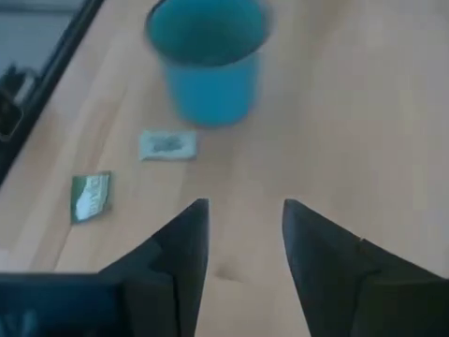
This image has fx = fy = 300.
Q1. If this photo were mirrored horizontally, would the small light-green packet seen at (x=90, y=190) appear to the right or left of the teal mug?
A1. right

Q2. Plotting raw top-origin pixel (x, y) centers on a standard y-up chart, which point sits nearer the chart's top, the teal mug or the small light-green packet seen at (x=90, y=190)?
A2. the small light-green packet

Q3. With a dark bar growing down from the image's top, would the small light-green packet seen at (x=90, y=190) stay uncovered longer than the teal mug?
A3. yes

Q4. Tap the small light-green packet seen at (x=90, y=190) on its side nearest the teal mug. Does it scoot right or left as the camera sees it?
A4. left

